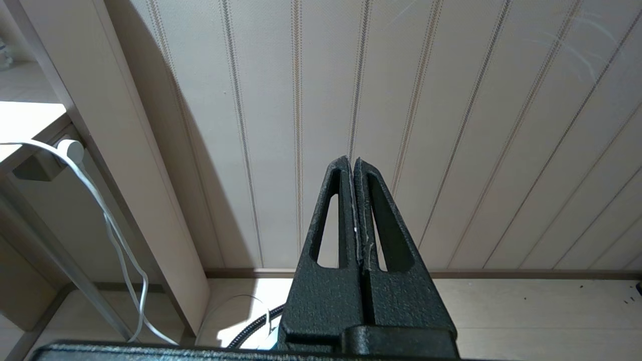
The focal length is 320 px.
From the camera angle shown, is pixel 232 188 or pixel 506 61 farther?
pixel 232 188

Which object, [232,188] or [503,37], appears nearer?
[503,37]

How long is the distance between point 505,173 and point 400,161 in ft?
0.813

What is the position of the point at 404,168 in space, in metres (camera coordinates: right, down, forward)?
(0.190, -0.030, 0.760)

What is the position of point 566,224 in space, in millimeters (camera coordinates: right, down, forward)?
(645, 115, 854)

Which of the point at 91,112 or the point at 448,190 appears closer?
the point at 91,112

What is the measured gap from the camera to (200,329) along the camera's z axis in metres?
0.962

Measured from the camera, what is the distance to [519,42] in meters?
0.562

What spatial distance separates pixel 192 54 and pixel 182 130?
0.182 metres

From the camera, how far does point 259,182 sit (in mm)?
816

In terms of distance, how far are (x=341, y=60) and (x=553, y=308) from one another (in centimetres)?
92.0

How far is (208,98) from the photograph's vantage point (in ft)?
2.192

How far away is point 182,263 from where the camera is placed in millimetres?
838

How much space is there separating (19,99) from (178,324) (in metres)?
0.687

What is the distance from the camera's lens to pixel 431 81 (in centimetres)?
61.9

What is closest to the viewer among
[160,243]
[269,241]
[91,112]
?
[91,112]

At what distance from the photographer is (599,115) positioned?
64.3 cm

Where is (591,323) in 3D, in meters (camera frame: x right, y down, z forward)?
(0.749, 0.395, 0.899)

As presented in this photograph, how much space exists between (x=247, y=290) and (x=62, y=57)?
2.666 feet

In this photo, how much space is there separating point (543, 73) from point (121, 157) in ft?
2.532

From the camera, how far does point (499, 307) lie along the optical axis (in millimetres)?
931

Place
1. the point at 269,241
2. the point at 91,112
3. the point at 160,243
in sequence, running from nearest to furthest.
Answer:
the point at 91,112 < the point at 160,243 < the point at 269,241

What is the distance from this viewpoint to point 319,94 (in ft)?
2.134
